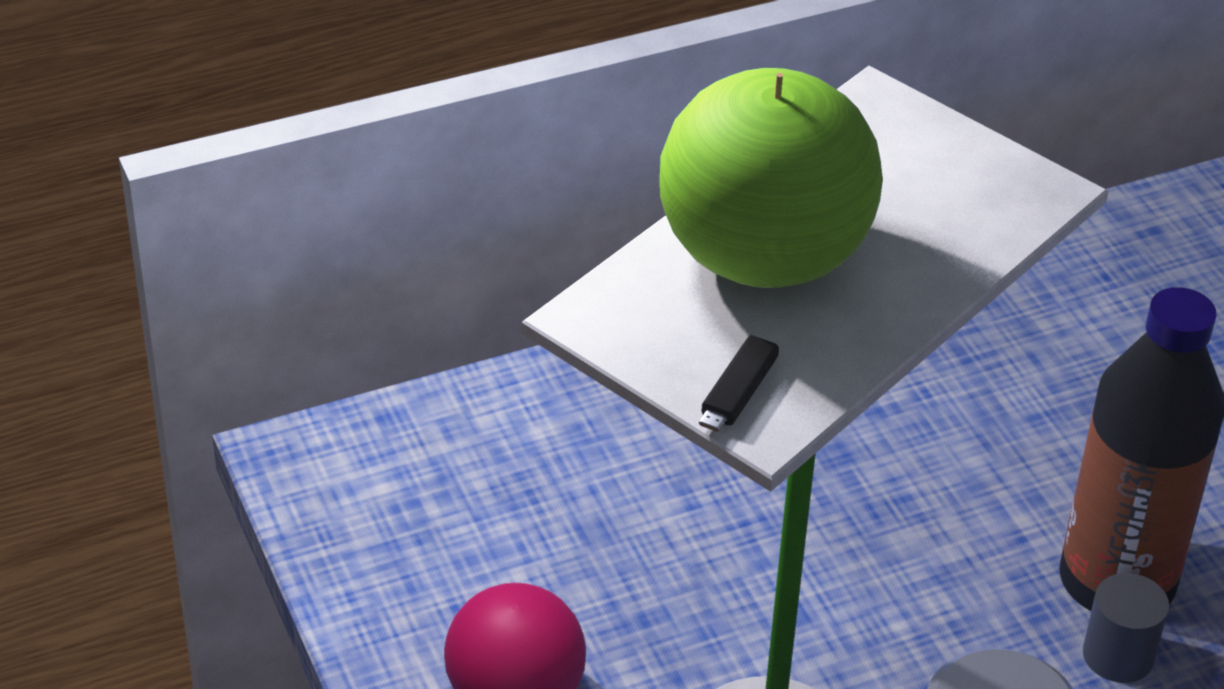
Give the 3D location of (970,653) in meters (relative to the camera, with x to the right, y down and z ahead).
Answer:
(0.153, 0.132, 1.091)

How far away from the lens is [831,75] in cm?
147.4

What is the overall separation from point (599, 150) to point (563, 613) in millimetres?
345

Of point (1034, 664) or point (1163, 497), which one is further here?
point (1163, 497)

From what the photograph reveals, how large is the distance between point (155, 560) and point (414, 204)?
0.865 metres

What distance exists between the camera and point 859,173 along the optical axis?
3.045 feet

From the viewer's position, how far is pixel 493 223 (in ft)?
4.732

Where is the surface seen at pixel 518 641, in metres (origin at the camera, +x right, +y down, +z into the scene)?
(-0.043, 0.136, 1.166)

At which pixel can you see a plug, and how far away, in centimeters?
(738, 383), 92.0 centimeters

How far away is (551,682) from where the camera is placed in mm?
1172

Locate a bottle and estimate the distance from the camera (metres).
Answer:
[1147, 453], 1.186 metres

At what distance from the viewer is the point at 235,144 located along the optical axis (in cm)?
134.1

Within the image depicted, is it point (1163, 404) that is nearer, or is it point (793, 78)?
point (793, 78)

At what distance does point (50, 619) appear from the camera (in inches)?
83.99

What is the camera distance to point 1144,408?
1.177 metres

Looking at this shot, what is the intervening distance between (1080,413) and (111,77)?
5.055 ft

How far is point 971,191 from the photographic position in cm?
101.3

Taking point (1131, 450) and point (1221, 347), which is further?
point (1221, 347)

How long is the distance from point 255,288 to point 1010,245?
541 millimetres
